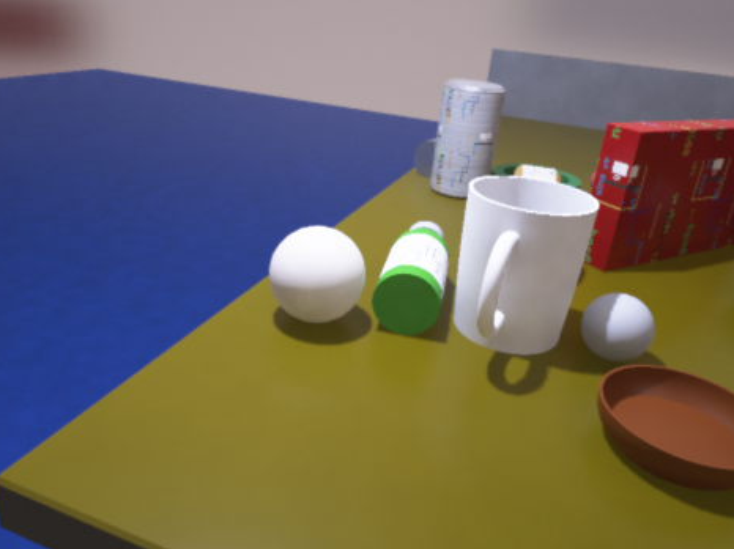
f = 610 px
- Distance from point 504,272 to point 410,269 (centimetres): 5.8
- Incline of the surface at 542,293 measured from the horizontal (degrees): 87
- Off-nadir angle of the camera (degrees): 65
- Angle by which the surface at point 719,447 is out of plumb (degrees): 90
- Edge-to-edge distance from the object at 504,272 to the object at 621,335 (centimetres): 0.9
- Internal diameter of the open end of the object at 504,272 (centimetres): 7.5
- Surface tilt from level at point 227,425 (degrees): 0
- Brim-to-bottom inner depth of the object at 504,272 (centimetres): 9.2
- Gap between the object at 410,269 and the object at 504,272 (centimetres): 0.8
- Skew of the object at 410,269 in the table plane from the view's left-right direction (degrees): 79
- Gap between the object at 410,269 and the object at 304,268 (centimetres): 0.7
